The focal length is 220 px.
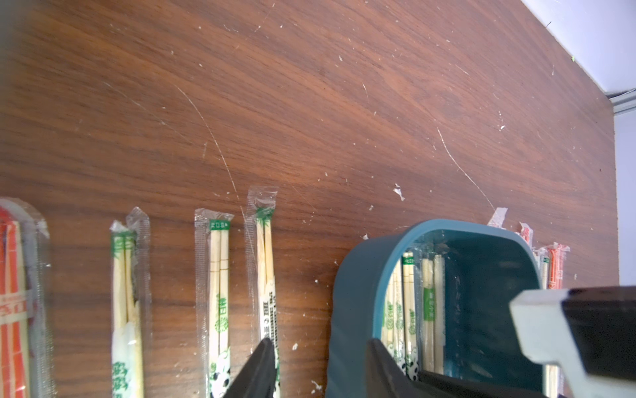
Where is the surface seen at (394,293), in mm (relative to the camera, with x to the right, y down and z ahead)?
(62, 60, 183)

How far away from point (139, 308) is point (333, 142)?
0.521ft

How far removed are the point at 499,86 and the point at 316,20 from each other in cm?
27.0

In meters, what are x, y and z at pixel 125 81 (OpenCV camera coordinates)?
(-0.106, -0.069, 0.123)

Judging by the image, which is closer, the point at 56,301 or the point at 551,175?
the point at 56,301

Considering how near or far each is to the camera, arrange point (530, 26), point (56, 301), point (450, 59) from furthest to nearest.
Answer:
point (530, 26), point (450, 59), point (56, 301)

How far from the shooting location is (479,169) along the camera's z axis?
26.5cm

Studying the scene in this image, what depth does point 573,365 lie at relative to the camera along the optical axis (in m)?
0.097

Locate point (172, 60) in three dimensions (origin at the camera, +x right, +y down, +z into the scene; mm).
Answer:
(-87, -86, 133)

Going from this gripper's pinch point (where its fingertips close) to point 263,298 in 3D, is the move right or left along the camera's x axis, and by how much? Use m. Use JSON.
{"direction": "left", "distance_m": 0.036}

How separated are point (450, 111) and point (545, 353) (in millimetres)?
222

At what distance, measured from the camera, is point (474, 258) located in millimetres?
211

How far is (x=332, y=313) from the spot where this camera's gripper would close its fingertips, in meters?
0.076

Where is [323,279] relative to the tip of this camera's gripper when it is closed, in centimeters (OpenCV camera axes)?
(0.3, -0.6, 7.2)

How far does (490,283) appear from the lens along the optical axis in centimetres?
20.4

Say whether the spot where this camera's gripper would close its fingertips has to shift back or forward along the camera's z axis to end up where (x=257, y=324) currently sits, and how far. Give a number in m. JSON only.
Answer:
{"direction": "forward", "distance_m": 0.049}

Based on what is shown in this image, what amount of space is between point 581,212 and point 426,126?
394mm

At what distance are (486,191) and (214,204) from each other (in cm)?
29.6

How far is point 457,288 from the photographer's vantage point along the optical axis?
0.728ft

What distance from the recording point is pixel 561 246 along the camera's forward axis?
34.2 cm

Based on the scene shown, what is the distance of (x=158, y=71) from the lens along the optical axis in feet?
0.426

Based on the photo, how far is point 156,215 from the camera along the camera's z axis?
12.5 cm

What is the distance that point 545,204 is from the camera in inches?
13.09

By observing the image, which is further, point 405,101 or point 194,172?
point 405,101

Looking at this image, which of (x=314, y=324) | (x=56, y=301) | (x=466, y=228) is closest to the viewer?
(x=56, y=301)

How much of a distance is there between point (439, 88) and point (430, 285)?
0.194 meters
